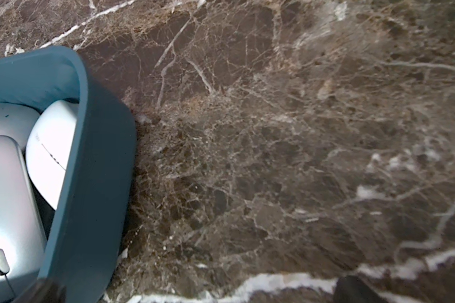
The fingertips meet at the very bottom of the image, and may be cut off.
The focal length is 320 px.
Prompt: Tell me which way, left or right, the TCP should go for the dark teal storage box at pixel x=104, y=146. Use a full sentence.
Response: Relative to the end effector, the dark teal storage box at pixel x=104, y=146 falls on the left.

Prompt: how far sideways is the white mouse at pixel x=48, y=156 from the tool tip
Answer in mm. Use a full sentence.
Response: In the left-right direction, the white mouse at pixel x=48, y=156 is displaced from the claw by 103 millimeters left.

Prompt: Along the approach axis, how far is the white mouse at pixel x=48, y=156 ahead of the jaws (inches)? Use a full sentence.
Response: Along the tool axis, the white mouse at pixel x=48, y=156 sits beyond the tool tip by 4.9 inches.

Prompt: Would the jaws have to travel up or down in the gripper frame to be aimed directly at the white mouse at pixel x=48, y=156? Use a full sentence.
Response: In the gripper frame, pointing straight at the white mouse at pixel x=48, y=156 requires the gripper to move down.

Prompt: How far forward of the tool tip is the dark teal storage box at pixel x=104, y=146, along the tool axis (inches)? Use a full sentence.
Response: Along where the gripper points, the separation between its tips and the dark teal storage box at pixel x=104, y=146 is 3.9 inches.

